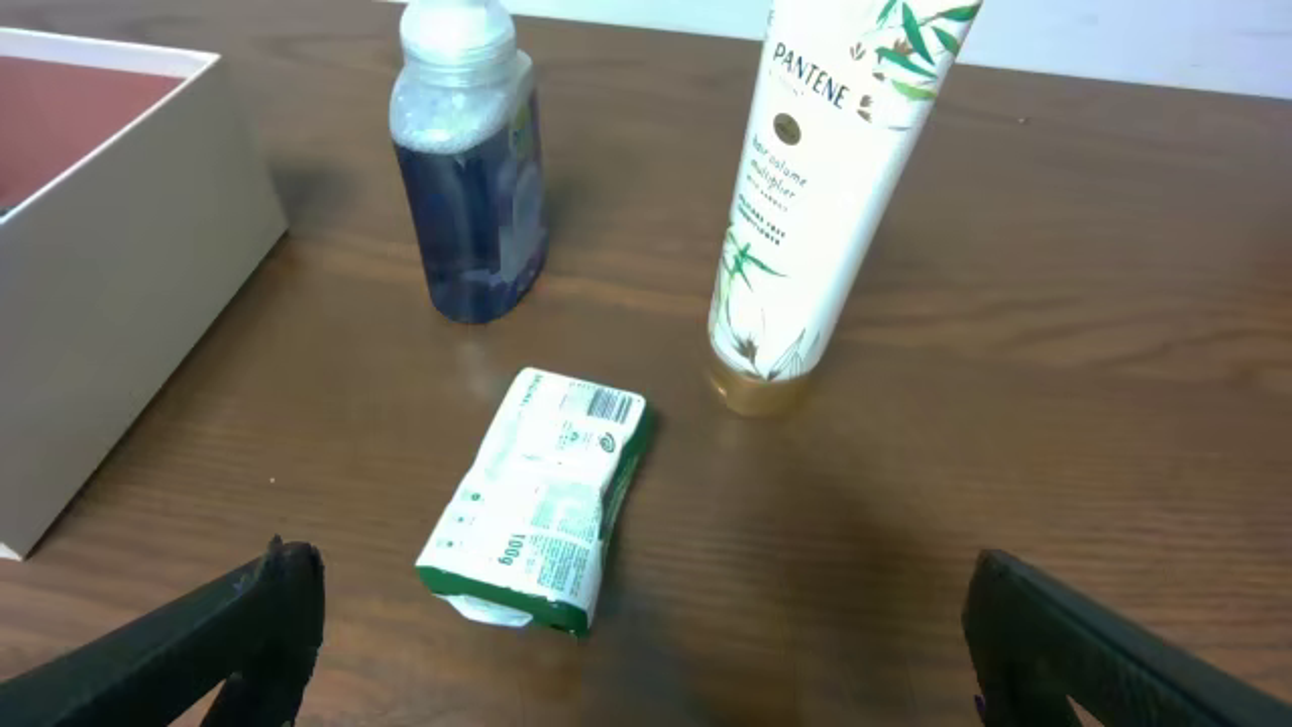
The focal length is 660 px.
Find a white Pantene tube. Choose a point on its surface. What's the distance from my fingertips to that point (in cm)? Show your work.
Where the fingertips would meet: pixel (638, 601), depth ≈ 9.5 cm
White Pantene tube: pixel (858, 57), depth ≈ 16.5 cm
Forward = object depth - fingertip depth = 16.5 - 9.5 = 7.0 cm
Right of the fingertips ≈ 5.6 cm
Down from the fingertips ≈ -11.2 cm
Total distance = sqrt(forward^2 + right^2 + down^2) = sqrt(7.0^2 + 5.6^2 + (-11.2)^2) = 14.3 cm
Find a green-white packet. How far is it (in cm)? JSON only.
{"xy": [513, 554], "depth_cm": 19.7}
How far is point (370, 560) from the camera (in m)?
0.225
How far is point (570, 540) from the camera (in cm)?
20.1
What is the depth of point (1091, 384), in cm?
30.1
